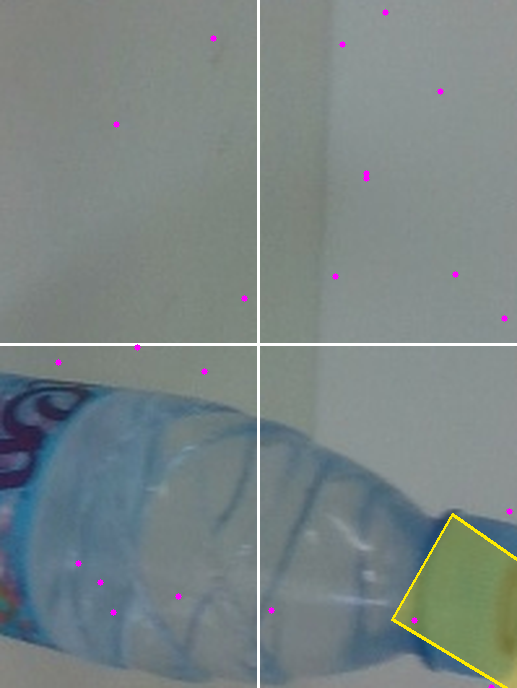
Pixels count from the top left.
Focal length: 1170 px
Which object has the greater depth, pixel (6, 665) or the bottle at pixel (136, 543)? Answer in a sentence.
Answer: I'd go with pixel (6, 665).
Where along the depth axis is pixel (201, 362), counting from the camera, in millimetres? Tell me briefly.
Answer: Roughly 438 millimetres.
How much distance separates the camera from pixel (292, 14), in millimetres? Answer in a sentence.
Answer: Pixel (292, 14) sits about 477 millimetres away.
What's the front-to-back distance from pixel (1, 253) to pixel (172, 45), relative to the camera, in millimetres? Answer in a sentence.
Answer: Pixel (172, 45) is farther by 67 millimetres.
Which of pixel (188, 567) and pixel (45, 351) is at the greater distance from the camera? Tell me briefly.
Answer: pixel (45, 351)
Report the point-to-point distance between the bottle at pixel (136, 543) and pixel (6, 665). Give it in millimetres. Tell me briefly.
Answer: Estimated: 124 millimetres.
